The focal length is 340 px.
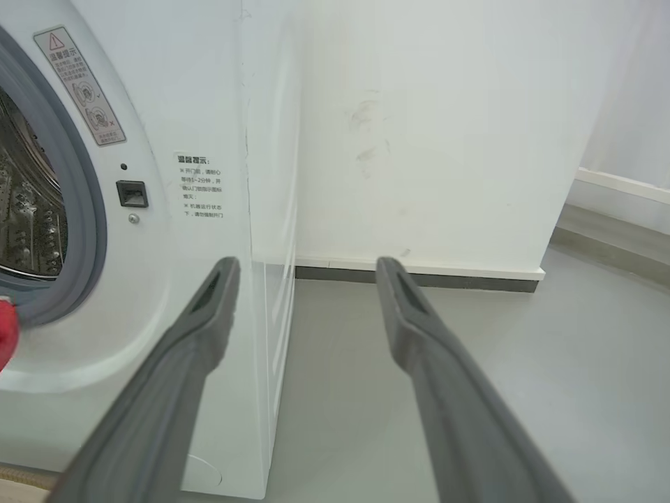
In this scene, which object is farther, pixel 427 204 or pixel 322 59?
pixel 427 204

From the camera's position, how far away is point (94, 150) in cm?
25.3

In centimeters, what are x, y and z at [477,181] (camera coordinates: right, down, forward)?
(34.8, -17.3, 88.1)

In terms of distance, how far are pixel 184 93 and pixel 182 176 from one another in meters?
0.057

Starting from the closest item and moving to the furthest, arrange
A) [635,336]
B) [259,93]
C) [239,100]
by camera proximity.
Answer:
[239,100] → [259,93] → [635,336]

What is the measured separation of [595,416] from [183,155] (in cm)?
85.8

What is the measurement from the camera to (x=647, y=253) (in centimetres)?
118.9

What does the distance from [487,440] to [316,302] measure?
0.904 m

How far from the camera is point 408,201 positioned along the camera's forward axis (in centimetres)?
91.1

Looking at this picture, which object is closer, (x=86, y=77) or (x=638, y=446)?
(x=86, y=77)

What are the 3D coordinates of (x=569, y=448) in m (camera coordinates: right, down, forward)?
(0.415, 0.348, 0.636)

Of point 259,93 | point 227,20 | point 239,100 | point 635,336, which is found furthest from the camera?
point 635,336

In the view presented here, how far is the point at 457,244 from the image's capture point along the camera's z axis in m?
0.969

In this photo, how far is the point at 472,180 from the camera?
34.61 inches

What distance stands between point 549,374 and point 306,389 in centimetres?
52.9

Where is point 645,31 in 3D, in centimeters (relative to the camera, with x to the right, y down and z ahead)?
(99.9, -70.7, 113.2)

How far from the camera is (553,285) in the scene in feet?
3.592

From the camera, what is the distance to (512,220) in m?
0.931

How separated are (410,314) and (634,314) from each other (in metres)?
1.214

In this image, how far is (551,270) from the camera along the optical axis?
116.6 cm

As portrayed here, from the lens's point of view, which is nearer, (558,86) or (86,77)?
(86,77)

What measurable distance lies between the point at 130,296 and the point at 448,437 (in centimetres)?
34.2

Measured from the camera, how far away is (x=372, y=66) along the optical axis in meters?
0.754
